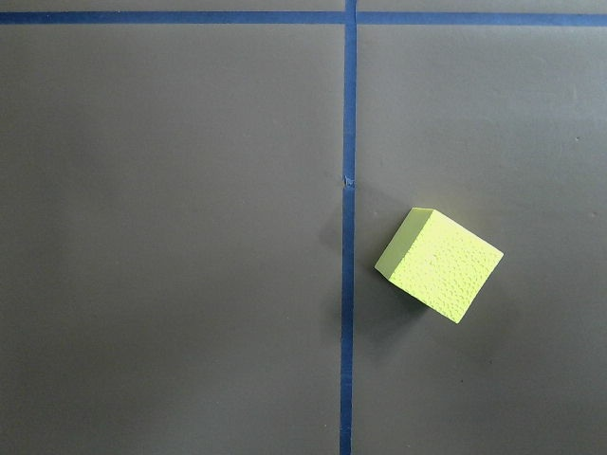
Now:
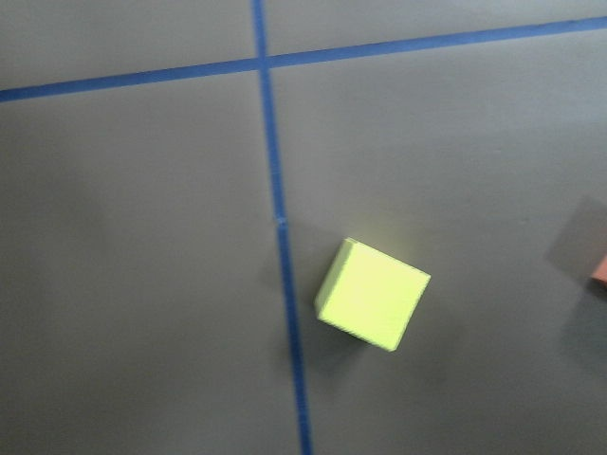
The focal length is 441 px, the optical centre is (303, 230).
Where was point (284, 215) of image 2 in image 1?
[352, 177]
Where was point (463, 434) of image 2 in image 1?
[502, 418]
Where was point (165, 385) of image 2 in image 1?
[213, 333]
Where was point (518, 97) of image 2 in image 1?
[605, 85]
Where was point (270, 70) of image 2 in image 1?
[358, 26]
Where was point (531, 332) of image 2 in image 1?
[585, 324]
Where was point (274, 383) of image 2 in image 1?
[322, 344]
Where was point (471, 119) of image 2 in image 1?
[555, 103]
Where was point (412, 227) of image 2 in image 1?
[480, 205]
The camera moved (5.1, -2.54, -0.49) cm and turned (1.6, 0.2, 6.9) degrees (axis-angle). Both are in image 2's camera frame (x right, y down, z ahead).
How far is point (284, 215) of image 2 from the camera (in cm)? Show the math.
In image 1: (352, 177)
Lens distortion: small
With the camera's turn undone = (352, 177) rotated by (-1.6, -0.2, -6.9) degrees = (344, 184)
Disparity in x = 344 - 284 = 60 px
Pixels from centre = 344 - 303 = 41 px
Depth = (focal length * move right - pixels from centre * move ahead) / disparity = (441 * 5.1 - 41 * (-0.49)) / 60 = (2249.1 - (-20.09)) / 60 = 2269.19 / 60 = 37.8 cm
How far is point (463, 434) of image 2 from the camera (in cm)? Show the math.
In image 1: (502, 418)
Lens distortion: small
With the camera's turn undone = (502, 418) rotated by (-1.6, -0.2, -6.9) degrees = (525, 407)
Disparity in x = 525 - 463 = 62 px
Pixels from centre = 525 - 303 = 222 px
Depth = (focal length * move right - pixels from centre * move ahead) / disparity = (441 * 5.1 - 222 * (-0.49)) / 62 = (2249.1 - (-108.78)) / 62 = 2357.88 / 62 = 38.0 cm
